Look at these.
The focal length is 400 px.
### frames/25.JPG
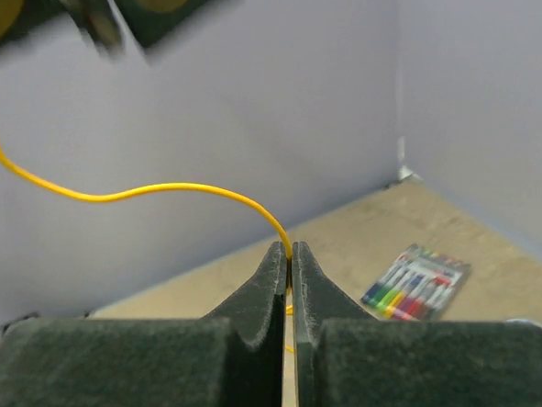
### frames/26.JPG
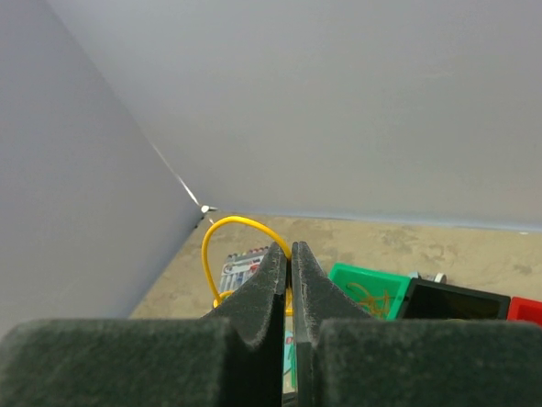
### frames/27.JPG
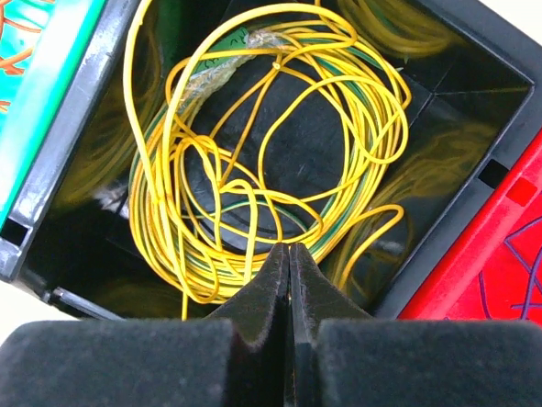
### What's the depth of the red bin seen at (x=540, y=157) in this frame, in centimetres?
10.8cm

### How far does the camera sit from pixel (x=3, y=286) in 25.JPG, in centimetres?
63.6cm

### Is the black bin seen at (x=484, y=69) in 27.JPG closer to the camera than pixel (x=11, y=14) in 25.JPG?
yes

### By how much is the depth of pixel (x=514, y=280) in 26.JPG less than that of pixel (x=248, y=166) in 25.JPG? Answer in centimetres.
16.4cm

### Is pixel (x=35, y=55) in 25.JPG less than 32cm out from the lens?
no

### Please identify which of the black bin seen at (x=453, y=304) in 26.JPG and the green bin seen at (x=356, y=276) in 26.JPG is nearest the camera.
the black bin

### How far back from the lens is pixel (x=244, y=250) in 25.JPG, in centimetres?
71.2cm

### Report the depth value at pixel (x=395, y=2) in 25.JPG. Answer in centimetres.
65.4cm

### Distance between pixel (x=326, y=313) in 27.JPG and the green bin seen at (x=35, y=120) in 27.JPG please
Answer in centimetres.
9.6cm

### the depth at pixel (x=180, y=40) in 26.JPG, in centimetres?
64.9cm

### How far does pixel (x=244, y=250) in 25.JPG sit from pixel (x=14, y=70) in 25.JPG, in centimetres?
42.1cm

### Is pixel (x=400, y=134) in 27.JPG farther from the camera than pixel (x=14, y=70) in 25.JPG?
no

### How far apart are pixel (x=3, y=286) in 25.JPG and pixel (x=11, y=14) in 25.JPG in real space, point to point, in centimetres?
54.9cm

